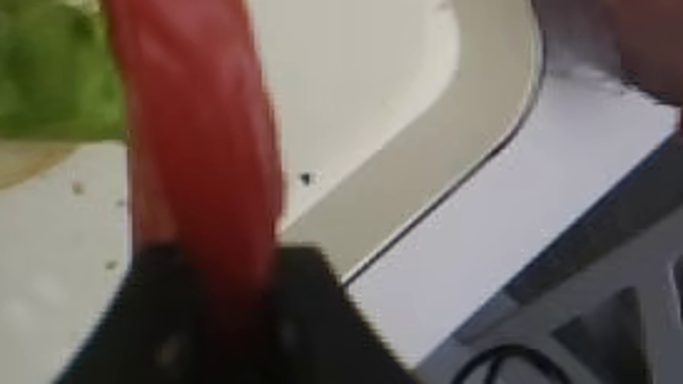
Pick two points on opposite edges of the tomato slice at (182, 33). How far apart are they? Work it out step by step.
True size ≈ 1.2 cm
Edges: (113, 44), (249, 24)
Size in pixels = √((249 - 113)² + (44 - 24)²) = 137 px
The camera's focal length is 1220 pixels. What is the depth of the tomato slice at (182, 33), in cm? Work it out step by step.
Depth = focal length × true size / size in pixels = 1220 × 1.2 / 137 = 10.7 cm
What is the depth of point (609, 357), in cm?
53.6
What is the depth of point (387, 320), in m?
0.362
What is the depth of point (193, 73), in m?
0.105
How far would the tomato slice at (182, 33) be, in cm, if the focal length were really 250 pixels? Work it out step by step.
Depth = focal length × true size / size in pixels = 250 × 1.2 / 137 = 2.2 cm
